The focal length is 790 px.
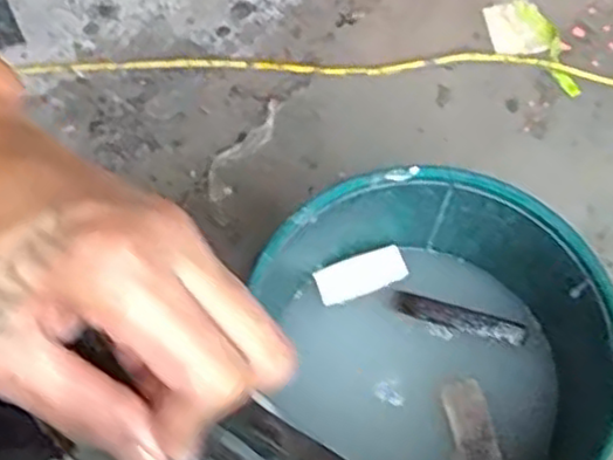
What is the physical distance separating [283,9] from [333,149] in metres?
0.243

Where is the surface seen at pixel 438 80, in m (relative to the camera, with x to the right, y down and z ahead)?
(0.186, -0.211, 1.125)

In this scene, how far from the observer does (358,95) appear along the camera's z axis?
1.111m

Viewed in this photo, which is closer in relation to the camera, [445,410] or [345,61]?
[445,410]

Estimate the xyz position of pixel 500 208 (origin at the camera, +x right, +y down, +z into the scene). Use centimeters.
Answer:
(16.9, -1.8, 69.2)

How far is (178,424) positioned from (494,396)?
54.9 cm

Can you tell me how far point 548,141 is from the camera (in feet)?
3.579

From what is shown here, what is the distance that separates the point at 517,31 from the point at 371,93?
0.823ft

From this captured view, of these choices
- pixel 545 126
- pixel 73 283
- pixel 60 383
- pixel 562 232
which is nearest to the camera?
pixel 73 283

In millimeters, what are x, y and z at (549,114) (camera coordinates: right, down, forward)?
(339, -161, 1110)

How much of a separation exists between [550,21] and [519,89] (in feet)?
0.457

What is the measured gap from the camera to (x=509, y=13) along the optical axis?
1.190 m

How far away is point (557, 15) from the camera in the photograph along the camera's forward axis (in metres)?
1.194

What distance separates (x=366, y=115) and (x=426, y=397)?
48.8cm

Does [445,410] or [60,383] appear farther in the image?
[445,410]

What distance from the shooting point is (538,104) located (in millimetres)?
1117

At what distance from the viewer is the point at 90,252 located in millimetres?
211

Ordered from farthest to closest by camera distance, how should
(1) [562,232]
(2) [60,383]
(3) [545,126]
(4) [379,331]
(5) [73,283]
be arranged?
(3) [545,126] → (4) [379,331] → (1) [562,232] → (2) [60,383] → (5) [73,283]

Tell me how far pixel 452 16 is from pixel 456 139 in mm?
224

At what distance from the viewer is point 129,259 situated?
0.211m

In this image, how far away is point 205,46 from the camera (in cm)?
115.1

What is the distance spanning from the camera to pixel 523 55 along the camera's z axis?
115.4 centimetres

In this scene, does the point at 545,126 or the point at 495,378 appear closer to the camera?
the point at 495,378
